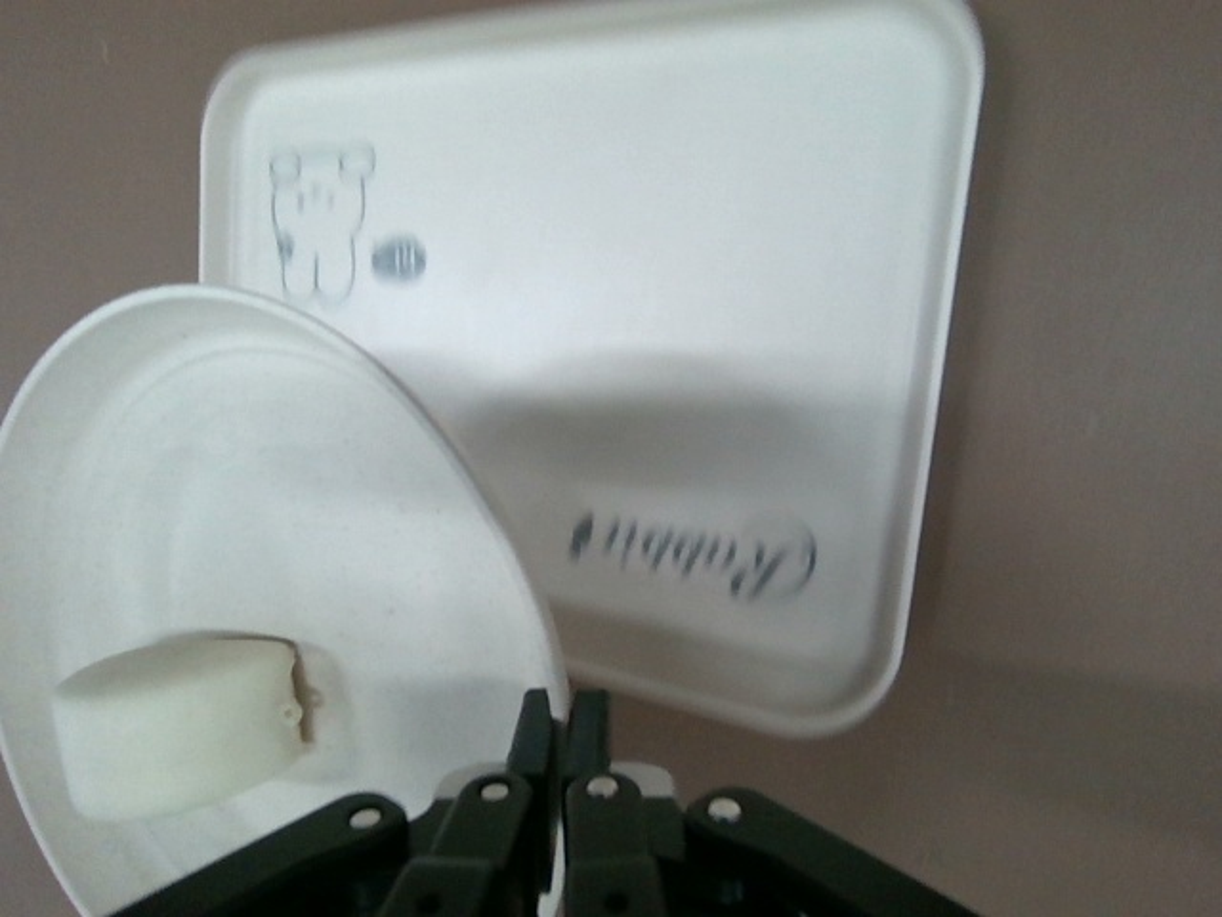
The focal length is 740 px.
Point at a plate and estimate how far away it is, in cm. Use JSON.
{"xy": [247, 478], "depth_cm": 19.8}
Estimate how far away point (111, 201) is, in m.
0.360
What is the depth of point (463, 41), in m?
0.262
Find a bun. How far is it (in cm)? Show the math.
Position in the image: (184, 721)
Opposite edges: (166, 639), (199, 806)
Span in pixels = √((199 - 166)² + (806 - 639)²) = 170 px
Real span ≈ 4.5 cm
Depth = focal length · real span / span in pixels = 740 · 4.5 / 170 = 19.6 cm
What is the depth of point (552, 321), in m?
0.253
